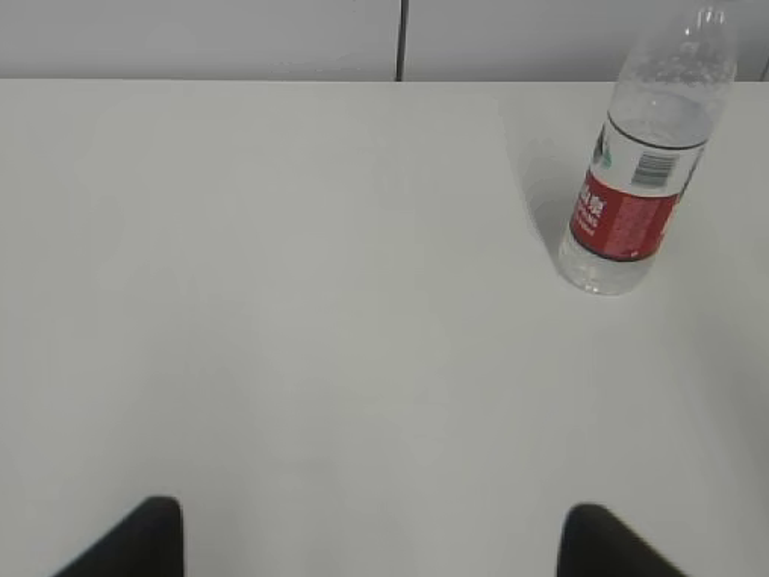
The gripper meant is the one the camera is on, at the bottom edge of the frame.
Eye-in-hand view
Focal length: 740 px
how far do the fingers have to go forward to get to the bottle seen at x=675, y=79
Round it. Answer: 34 cm
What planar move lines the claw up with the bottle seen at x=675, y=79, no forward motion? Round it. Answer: Right 17 cm, then up 6 cm
